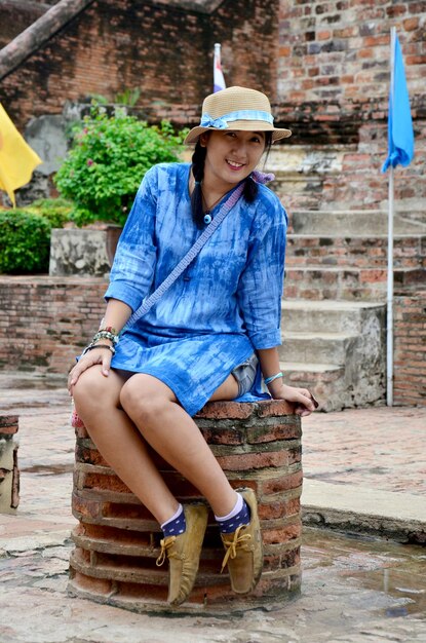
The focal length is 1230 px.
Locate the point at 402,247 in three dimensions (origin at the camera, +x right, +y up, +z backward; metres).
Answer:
(1.88, 0.74, -12.13)

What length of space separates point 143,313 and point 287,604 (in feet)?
3.42

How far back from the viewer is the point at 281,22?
16.8m

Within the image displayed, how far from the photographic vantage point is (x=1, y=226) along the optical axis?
14383mm

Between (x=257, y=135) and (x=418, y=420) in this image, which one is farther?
(x=418, y=420)

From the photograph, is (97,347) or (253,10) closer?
(97,347)

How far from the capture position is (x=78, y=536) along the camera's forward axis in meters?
3.96

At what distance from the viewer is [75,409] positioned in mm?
3771

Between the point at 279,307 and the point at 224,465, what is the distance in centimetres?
67

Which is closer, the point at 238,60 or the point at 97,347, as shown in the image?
the point at 97,347

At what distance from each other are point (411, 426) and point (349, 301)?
2517 millimetres

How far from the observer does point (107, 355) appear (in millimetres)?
3775

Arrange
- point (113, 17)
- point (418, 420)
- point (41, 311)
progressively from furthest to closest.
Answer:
point (113, 17), point (41, 311), point (418, 420)

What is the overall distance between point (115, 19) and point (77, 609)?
1716cm

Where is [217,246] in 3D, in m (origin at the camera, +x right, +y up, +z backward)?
(0.01, 0.25, -4.00)

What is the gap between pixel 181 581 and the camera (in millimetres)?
3641

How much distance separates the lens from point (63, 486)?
6754mm

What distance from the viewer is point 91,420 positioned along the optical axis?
145 inches

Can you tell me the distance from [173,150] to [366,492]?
8.50 m

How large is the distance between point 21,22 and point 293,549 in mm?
19414

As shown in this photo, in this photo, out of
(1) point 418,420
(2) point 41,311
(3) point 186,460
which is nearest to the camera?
(3) point 186,460

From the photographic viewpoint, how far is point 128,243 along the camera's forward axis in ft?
13.3

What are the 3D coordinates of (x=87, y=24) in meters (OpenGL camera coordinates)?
(-1.99, 4.73, -19.50)
